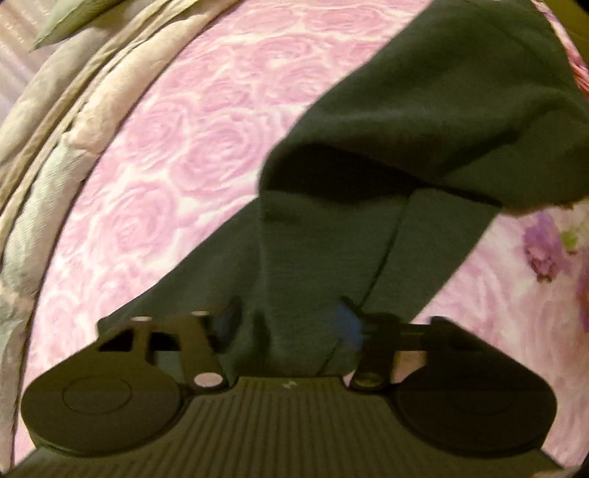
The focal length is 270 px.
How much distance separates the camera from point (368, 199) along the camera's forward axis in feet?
0.564

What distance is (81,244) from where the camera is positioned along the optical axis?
280 millimetres

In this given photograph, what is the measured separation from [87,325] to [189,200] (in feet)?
0.623

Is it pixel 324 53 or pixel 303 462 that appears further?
pixel 324 53

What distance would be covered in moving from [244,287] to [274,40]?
1.051 feet

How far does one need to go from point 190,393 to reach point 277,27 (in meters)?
0.428

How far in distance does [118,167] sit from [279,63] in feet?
0.796

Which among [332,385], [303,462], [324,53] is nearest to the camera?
[303,462]

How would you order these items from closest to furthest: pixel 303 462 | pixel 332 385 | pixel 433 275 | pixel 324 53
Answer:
pixel 303 462 < pixel 332 385 < pixel 433 275 < pixel 324 53

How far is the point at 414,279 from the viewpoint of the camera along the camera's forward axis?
0.509ft

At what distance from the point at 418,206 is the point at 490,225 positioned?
57 mm

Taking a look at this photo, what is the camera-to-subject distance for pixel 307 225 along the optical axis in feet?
0.566

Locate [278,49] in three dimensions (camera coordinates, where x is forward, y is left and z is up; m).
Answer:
(0.281, 0.019, 0.241)

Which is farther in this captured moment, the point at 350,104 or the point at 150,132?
the point at 150,132

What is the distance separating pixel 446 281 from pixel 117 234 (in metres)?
0.308

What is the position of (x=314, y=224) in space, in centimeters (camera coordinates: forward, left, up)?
(17.2, -1.3, 1.2)

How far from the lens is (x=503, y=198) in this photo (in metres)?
0.152

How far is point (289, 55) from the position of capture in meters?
0.270

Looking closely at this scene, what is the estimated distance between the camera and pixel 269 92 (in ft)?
0.831

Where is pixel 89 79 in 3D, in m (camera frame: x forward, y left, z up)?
(0.344, 0.388, 0.311)

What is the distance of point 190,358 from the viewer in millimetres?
71

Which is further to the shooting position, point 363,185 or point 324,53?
point 324,53

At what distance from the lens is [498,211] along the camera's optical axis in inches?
6.02
